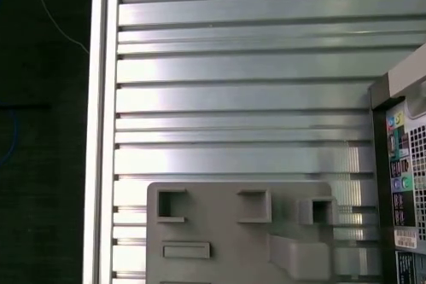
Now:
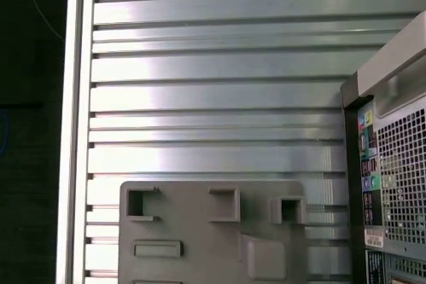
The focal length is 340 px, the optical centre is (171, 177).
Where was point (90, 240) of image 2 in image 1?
[116, 241]
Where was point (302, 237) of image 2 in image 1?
[331, 238]
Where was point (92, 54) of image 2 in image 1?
[117, 55]
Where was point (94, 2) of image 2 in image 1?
[118, 3]
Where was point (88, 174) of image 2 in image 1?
[114, 175]
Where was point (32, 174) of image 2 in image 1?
[41, 175]
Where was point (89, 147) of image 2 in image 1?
[115, 148]
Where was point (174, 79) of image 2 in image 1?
[200, 80]
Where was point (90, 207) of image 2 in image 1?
[116, 208]
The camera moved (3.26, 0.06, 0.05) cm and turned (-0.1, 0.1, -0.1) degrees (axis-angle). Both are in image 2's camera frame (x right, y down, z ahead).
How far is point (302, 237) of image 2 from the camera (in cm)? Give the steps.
In image 1: (331, 238)
Lens distortion: small
With the camera's turn undone = (331, 238) rotated by (0.1, -0.1, 0.1) degrees = (330, 238)
Disparity in x = 330 - 302 = 28 px
Pixels from centre = 330 - 171 = 159 px
Depth = (focal length * move right - pixels from centre * move ahead) / disparity = (340 * 3.26 - 159 * 0.05) / 28 = (1108.4 - 7.95) / 28 = 1100.45 / 28 = 39.3 cm
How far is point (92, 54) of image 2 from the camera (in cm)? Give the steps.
In image 1: (117, 55)
Lens distortion: small
With the camera's turn undone = (117, 55) rotated by (0.1, -0.1, 0.1) degrees = (117, 54)
Disparity in x = 117 - 92 = 25 px
Pixels from centre = 117 - 171 = -54 px
Depth = (focal length * move right - pixels from centre * move ahead) / disparity = (340 * 3.26 - (-54) * 0.05) / 25 = (1108.4 - (-2.7)) / 25 = 1111.1 / 25 = 44.4 cm
